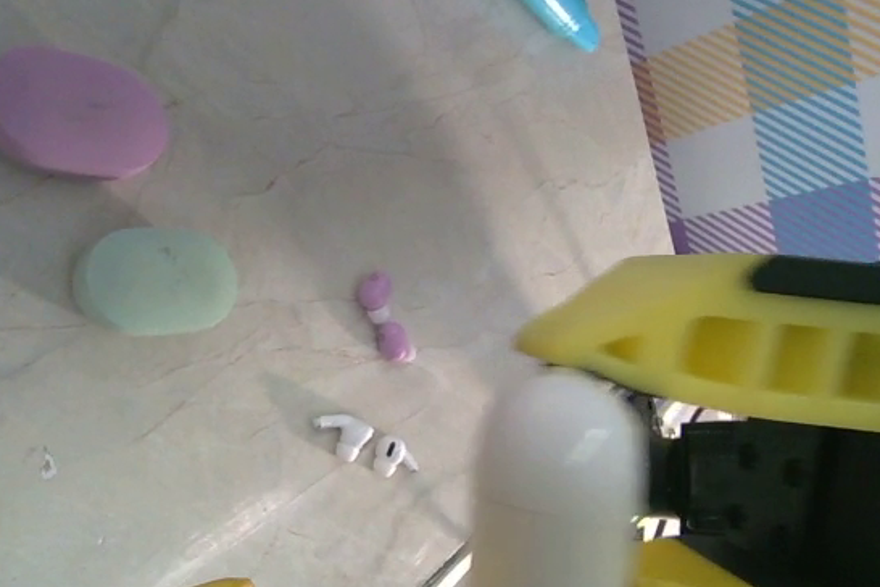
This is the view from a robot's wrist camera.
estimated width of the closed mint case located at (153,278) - 4.1 cm
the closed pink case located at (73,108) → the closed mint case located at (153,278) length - 6.3 cm
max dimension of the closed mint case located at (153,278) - 6.0 cm
